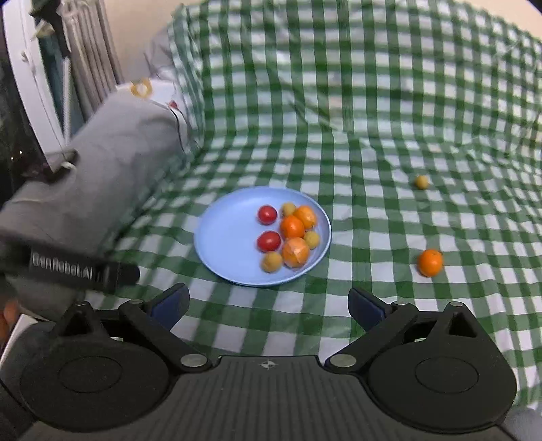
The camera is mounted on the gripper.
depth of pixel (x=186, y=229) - 39.8 centimeters
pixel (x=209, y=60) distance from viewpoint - 53.8 centimeters
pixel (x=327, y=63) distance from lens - 49.7 centimeters
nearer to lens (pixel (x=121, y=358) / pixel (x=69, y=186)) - Pixel (x=121, y=358)
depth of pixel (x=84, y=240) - 33.2 centimeters
